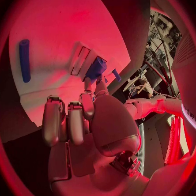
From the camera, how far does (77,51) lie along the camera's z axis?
0.288ft

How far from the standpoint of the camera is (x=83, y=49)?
86mm

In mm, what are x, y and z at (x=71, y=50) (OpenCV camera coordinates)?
(-46, -66, 86)

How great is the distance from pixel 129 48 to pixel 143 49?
18.3 cm

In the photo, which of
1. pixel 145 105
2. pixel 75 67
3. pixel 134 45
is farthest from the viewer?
pixel 145 105

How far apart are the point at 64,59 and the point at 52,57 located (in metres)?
0.023

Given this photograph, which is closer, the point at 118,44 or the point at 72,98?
the point at 118,44

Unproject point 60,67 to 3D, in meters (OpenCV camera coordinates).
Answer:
(-0.073, -0.047, 0.096)

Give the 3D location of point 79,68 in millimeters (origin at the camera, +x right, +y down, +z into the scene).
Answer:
(-40, -49, 116)

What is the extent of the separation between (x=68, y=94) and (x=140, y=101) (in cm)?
40.3

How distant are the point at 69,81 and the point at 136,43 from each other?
0.910ft

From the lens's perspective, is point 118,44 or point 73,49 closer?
point 73,49

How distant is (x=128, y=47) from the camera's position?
169mm

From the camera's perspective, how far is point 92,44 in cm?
9.9

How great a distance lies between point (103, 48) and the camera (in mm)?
120

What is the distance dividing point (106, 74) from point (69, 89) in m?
0.143

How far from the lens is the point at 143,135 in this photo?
1.875 meters

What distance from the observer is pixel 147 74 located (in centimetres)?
107.4

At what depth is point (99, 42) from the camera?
0.339ft

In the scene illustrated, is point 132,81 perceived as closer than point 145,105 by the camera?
No

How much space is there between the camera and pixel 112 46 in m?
0.128

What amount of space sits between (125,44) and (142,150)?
98.42 inches

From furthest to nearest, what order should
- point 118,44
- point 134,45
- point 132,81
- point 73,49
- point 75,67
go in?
point 132,81 > point 134,45 > point 118,44 > point 75,67 > point 73,49
